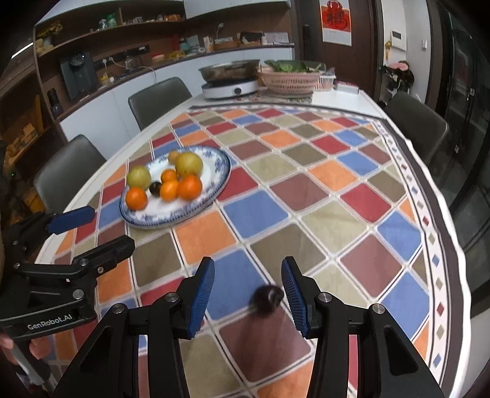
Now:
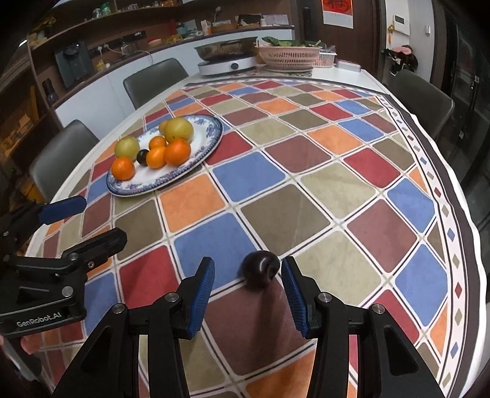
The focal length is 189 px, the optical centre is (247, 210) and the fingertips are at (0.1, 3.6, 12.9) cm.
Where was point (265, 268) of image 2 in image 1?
[273, 298]
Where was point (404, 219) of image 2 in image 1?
[390, 250]
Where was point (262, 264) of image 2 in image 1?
[270, 296]
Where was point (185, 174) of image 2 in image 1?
[198, 211]
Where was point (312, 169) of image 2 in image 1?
[312, 208]
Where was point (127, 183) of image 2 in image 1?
[141, 213]
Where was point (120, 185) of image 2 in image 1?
[134, 215]
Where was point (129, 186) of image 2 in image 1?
[144, 217]
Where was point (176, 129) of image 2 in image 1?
[187, 165]
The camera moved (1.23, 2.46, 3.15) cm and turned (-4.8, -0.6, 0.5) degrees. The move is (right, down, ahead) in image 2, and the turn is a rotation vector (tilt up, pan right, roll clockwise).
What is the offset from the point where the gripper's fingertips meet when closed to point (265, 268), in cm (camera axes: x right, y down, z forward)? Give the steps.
Match in image 1: (273, 298)
Lens distortion: too large to triangulate
Estimated depth: about 13.1 cm
Right of the camera = (x - centre x) * depth / focal length = (265 - 247) * 13.1 / 189 = 1.2 cm
Down from the camera = (y - centre y) * depth / focal length = (268 - 210) * 13.1 / 189 = 4.0 cm
From the fingertips = (right, down, depth) - fingertips = (1.2, 4.0, 13.1) - (0.1, 3.6, 12.9) = (1.1, 0.4, 0.2) cm
Between the fingers? yes
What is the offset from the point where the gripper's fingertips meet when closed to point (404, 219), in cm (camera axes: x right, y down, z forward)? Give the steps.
Match in image 1: (390, 250)
Lens distortion: too large to triangulate
Estimated depth: about 15.7 cm
Right of the camera: about 17.4 cm
Down from the camera: about 0.9 cm
From the fingertips = (right, down, depth) - fingertips = (17.4, 0.9, 15.7) - (0.1, 3.6, 12.9) = (17.3, -2.7, 2.8) cm
Between the fingers? no
